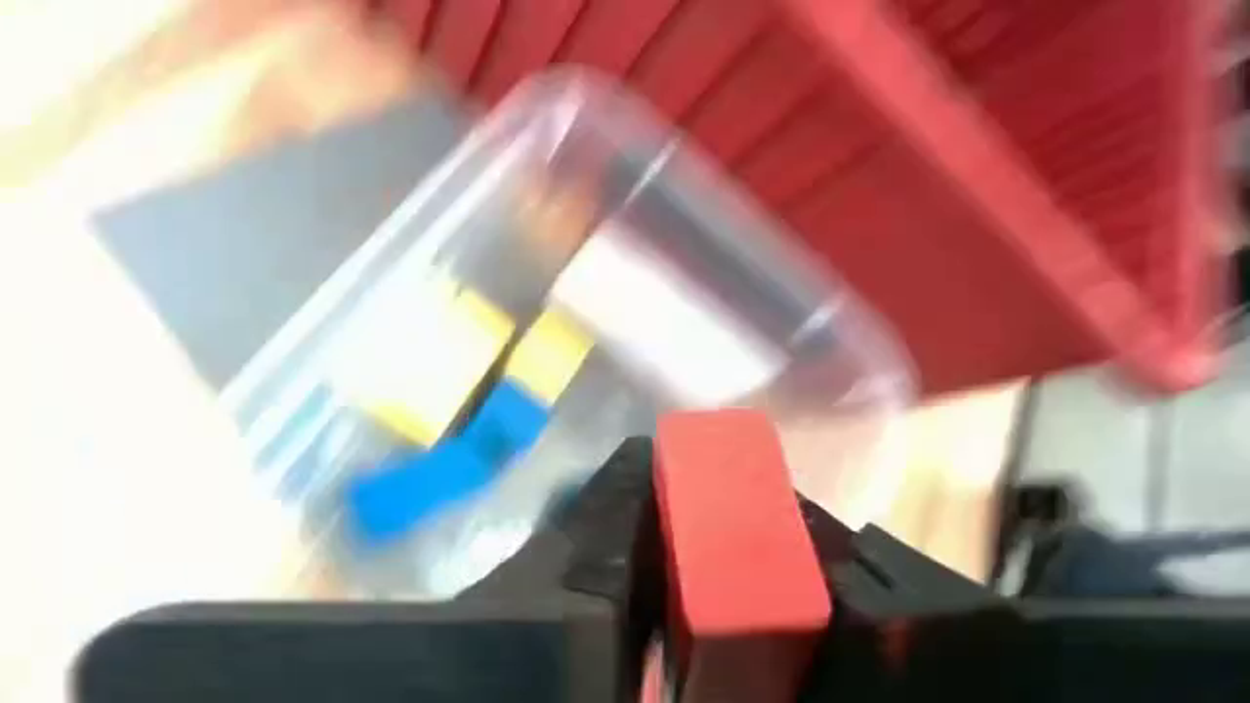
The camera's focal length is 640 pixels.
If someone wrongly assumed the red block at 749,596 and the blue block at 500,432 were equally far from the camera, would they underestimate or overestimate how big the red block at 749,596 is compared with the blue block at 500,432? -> Overestimate
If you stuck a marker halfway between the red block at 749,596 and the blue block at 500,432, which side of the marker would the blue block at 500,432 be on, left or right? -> Left
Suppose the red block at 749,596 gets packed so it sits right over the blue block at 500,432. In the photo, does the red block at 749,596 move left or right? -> Left
